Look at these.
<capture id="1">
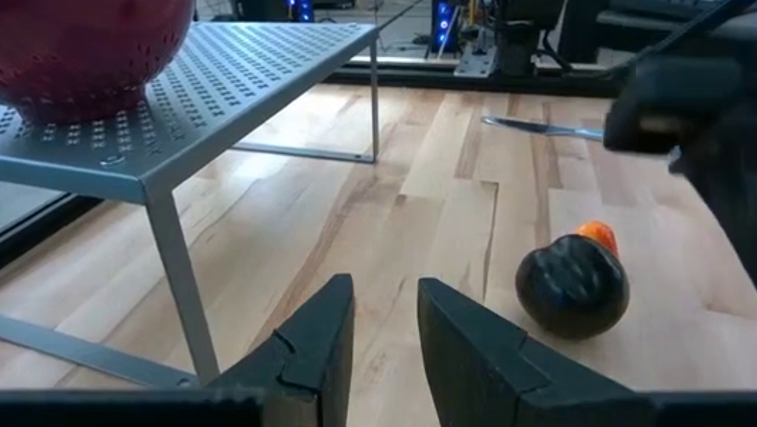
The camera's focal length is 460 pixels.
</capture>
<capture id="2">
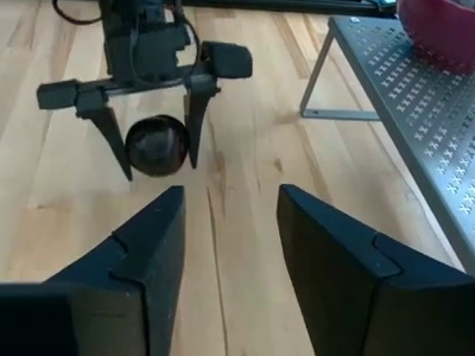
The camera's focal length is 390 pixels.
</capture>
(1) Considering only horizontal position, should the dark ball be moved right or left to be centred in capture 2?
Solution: Right.
